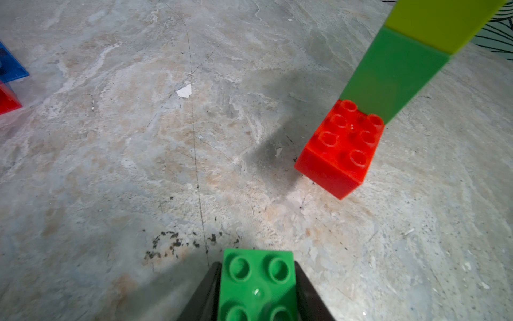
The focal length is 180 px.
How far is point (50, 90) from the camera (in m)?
0.163
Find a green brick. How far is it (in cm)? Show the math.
Location: (257, 291)
Edge pixels: (220, 284), (295, 284)
Apparent size = 295 - 220 = 75 px
True size ≈ 3.1 cm
Depth = focal length · true size / apparent size = 180 · 3.1 / 75 = 7.4 cm
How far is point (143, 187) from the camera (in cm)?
13.0
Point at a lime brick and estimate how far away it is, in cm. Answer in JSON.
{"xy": [442, 23], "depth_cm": 7.3}
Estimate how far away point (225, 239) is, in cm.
11.9
